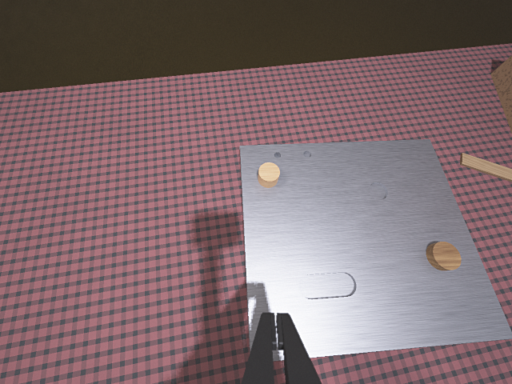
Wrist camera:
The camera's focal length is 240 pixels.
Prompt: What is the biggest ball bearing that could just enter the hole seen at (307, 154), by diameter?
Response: 0.8 centimeters.

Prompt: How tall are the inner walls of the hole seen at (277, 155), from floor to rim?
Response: 0.8 centimeters.

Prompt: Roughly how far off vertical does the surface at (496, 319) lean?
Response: 90 degrees.

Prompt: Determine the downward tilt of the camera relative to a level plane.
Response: 67 degrees.

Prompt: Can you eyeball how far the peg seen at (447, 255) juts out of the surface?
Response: 0.9 centimeters.

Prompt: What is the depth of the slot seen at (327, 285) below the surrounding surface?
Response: 0.4 centimeters.

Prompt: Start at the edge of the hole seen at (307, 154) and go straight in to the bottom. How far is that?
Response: 0.5 centimeters.

